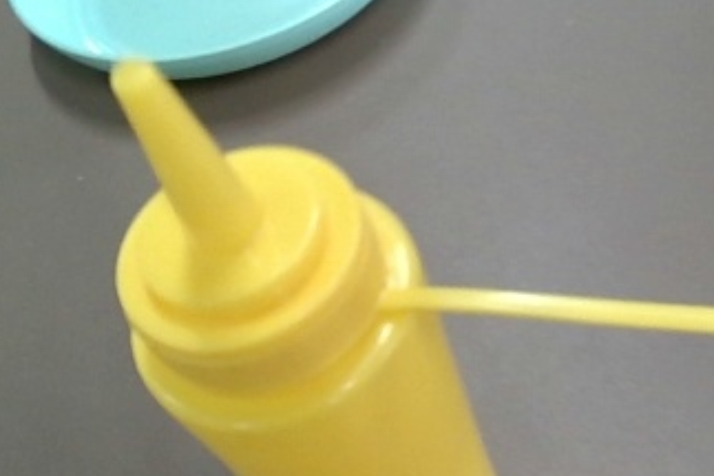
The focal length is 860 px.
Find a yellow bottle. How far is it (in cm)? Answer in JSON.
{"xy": [257, 268], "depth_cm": 11.5}
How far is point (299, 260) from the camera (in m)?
0.115
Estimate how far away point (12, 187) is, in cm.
35.1
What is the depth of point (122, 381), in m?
0.294
